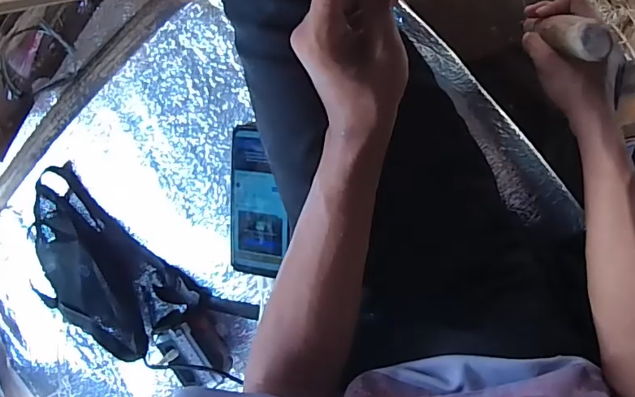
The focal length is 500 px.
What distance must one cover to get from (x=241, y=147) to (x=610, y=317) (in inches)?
16.78

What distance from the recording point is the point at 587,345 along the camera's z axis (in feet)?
1.145

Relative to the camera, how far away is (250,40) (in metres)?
0.368

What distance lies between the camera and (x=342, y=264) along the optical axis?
1.173ft

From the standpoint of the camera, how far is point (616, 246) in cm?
34.0

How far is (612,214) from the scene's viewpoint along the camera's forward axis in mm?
347

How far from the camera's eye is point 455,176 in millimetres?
443

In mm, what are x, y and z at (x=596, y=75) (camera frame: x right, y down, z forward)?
(229, -101, 358)

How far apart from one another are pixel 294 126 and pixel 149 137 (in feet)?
1.058

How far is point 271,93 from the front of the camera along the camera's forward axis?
1.252ft

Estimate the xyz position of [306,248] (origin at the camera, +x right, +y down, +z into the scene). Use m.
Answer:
(-0.008, 0.036, 0.365)

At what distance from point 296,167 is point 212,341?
35.8cm

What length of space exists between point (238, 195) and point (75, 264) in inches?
11.62

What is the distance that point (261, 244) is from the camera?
0.587m

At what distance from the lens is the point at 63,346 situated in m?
0.785

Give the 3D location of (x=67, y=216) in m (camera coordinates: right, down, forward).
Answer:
(-0.363, 0.033, 0.654)
